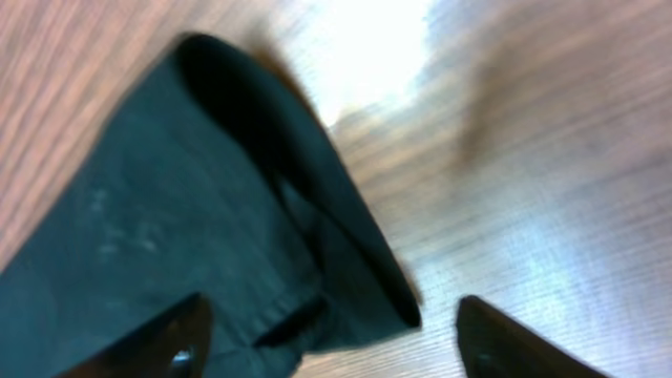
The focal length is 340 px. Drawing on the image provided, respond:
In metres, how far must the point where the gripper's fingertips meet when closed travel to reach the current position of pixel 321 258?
0.058

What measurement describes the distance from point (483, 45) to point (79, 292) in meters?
0.251

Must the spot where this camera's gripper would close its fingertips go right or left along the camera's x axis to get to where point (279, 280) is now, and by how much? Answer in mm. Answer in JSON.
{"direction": "left", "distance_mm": 25}

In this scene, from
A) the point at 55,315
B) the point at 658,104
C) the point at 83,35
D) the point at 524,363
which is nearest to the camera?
the point at 524,363

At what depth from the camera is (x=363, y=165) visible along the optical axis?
138 millimetres

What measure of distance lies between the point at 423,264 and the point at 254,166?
84mm

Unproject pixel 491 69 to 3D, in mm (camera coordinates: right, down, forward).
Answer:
(53, -39, 113)

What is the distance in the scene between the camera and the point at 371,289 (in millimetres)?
155

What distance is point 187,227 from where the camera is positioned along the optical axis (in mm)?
168

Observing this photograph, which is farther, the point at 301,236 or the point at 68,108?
the point at 68,108

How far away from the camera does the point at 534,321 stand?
14.3cm

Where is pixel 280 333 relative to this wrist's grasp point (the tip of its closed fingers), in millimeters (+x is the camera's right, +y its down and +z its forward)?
(-26, 40, 79)

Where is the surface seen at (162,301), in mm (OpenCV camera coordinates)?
(-95, 64, 189)

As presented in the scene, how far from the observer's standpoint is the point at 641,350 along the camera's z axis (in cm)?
13.4

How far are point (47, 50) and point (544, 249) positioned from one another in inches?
9.36

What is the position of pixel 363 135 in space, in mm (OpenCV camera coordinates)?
(12, -20, 134)

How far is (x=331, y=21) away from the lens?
0.122 meters

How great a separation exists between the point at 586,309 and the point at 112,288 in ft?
0.777

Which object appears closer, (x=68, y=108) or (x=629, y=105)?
(x=629, y=105)

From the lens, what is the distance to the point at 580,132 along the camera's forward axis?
11.3 cm

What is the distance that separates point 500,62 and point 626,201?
6.5 cm

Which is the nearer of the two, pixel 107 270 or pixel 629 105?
pixel 629 105

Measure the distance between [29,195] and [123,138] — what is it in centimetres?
10.1

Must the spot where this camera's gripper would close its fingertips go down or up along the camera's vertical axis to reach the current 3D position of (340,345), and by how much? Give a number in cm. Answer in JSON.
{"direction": "down", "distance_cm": 4.7}

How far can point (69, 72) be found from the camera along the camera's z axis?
0.163 m

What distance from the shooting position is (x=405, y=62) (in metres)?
0.120

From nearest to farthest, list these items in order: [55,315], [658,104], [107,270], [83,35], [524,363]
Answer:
[524,363] < [658,104] < [83,35] < [107,270] < [55,315]
